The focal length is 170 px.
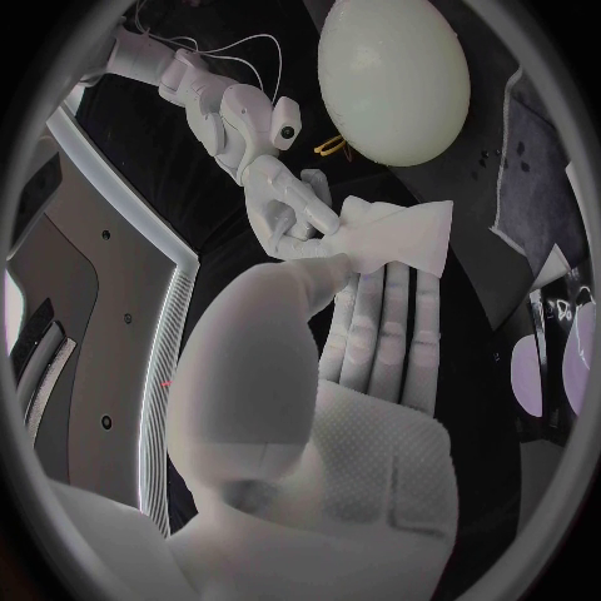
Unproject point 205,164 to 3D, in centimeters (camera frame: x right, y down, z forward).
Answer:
(-67.3, -76.1, 92.4)

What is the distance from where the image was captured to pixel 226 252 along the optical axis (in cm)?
120.4

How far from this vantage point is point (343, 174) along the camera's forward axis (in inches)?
32.67

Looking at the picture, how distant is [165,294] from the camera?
106.3 centimetres

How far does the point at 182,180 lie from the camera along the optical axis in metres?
0.96

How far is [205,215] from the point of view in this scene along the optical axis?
1.19 metres

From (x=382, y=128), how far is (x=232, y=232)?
1.31 m

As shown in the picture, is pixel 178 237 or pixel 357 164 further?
pixel 178 237

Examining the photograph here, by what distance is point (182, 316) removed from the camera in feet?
3.77

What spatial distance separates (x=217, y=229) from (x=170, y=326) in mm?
724

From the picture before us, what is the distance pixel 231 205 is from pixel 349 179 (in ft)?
2.87

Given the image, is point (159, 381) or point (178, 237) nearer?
point (159, 381)

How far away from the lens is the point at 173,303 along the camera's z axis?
110.3 centimetres

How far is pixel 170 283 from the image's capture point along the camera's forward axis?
1.12 m

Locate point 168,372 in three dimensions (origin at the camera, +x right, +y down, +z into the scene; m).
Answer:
(-0.950, 0.401, 0.942)

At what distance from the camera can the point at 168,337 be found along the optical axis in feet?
3.31

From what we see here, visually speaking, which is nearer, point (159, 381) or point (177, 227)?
point (159, 381)

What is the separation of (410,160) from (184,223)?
1.62 metres

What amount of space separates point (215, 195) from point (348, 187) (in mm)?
951

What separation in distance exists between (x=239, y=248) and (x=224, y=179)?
1.409ft

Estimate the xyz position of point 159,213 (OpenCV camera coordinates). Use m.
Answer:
(-1.256, -0.619, 1.103)
